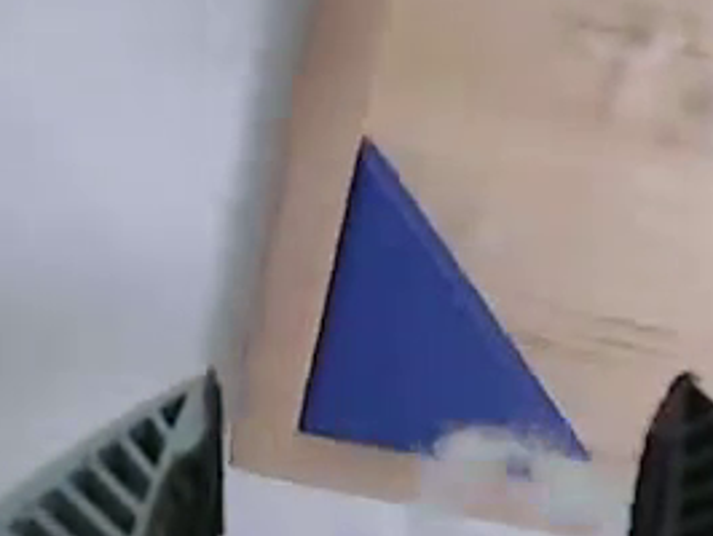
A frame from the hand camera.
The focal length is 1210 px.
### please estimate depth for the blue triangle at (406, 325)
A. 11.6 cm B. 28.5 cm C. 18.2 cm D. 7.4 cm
C. 18.2 cm

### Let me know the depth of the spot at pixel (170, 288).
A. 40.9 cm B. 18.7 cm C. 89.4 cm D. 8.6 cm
B. 18.7 cm

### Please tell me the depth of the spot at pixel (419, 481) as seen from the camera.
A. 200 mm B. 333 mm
A. 200 mm

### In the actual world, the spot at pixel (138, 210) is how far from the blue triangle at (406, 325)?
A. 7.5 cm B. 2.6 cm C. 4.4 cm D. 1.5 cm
C. 4.4 cm

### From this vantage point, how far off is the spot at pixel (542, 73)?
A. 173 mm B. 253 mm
A. 173 mm

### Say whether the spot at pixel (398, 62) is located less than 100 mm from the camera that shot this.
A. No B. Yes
A. No

